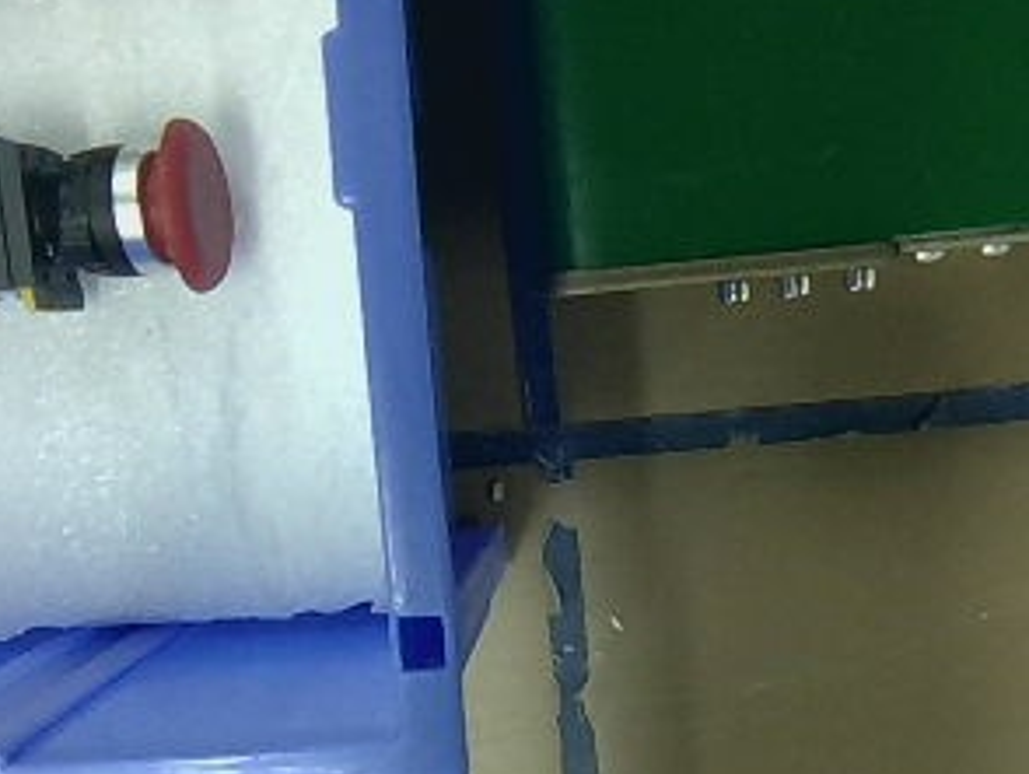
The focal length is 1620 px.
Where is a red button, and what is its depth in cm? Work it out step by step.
Location: (180, 201)
Endpoints: (185, 120), (185, 281)
Apparent size = 281 - 120 = 161 px
Actual size ≈ 3.6 cm
Depth = focal length · actual size / apparent size = 1620 · 3.6 / 161 = 36.2 cm
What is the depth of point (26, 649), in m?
0.398
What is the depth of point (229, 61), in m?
0.385
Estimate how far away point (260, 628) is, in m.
0.409
